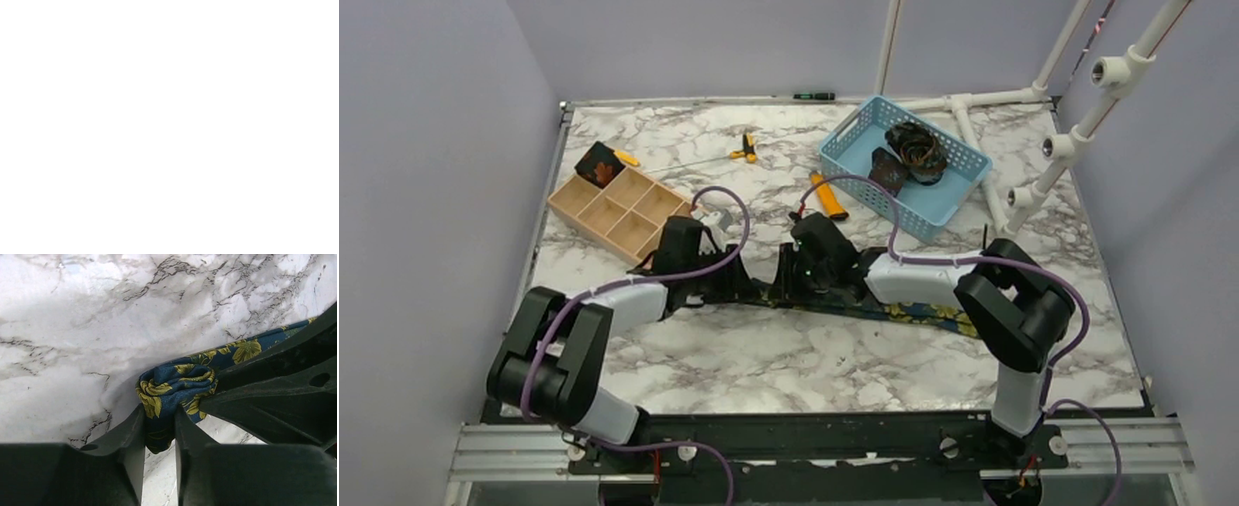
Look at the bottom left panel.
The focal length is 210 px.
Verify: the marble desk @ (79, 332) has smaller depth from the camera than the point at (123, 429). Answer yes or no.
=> no
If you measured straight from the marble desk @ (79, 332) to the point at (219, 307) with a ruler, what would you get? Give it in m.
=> 0.121 metres
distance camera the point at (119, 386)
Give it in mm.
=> 144 millimetres
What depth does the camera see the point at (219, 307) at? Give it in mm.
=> 184 millimetres
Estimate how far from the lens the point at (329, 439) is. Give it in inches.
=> 4.7 inches
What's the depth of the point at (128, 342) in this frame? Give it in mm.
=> 142 millimetres
